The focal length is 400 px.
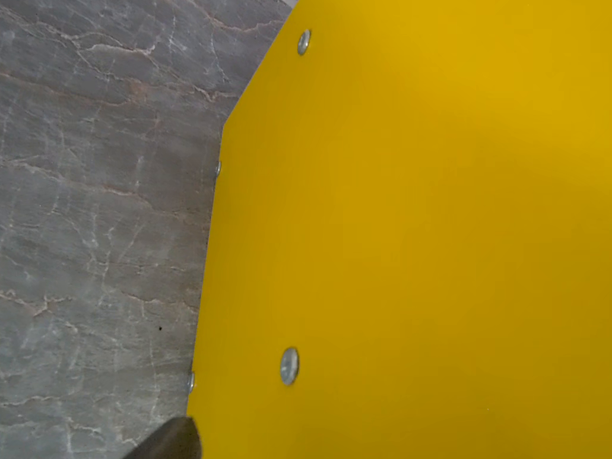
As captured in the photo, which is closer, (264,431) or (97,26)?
(264,431)

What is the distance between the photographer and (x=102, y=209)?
262 millimetres

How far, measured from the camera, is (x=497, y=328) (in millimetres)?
65

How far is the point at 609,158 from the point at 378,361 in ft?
0.210

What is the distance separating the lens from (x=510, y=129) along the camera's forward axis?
68 millimetres

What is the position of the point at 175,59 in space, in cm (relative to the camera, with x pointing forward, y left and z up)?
(31.0, 8.9, 11.5)

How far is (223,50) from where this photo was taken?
1.085 ft

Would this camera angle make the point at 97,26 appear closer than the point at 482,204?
No

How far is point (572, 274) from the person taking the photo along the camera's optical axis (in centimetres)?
5.4

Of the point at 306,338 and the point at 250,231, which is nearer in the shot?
the point at 306,338

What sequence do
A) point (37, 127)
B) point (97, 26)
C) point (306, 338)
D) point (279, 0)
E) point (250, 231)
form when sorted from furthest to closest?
point (279, 0)
point (97, 26)
point (37, 127)
point (250, 231)
point (306, 338)

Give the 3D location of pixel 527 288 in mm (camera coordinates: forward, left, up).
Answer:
(61, -37, -9)

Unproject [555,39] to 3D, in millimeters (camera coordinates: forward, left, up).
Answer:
(62, -44, 31)

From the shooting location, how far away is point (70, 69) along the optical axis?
0.278 m

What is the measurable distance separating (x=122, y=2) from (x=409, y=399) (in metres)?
0.322

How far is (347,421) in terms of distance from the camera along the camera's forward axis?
10.2 cm

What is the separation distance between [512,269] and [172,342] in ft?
0.750

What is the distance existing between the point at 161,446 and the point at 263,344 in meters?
0.070

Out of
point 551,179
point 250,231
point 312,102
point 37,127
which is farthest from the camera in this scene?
point 37,127

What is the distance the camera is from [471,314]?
2.78 inches

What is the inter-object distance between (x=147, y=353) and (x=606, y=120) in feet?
0.820

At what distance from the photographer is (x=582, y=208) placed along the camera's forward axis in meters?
0.054

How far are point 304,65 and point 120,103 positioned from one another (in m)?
0.157
